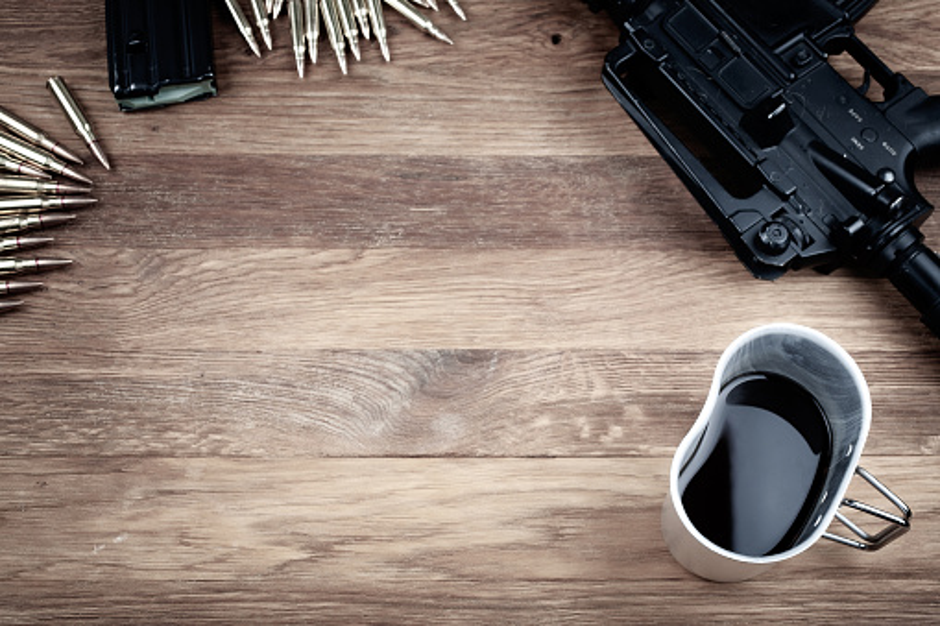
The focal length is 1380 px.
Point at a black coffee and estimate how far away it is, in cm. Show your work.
Pixel: (758, 466)
Edge pixels: (732, 551), (783, 377)
Span in pixels = √((783 − 732)² + (551 − 377)²) = 181 px
Physical span ≈ 9.6 cm
Depth = focal length × physical span / span in pixels = 1380 × 9.6 / 181 = 73.2 cm
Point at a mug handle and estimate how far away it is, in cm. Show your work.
Pixel: (876, 512)
Edge pixels: (843, 543), (898, 497)
Span in pixels = √((898 − 843)² + (543 − 497)²) = 72 px
Physical span ≈ 3.8 cm
Depth = focal length × physical span / span in pixels = 1380 × 3.8 / 72 = 72.8 cm
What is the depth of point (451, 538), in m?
0.76
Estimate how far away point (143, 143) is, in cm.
84.8
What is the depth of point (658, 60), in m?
0.83
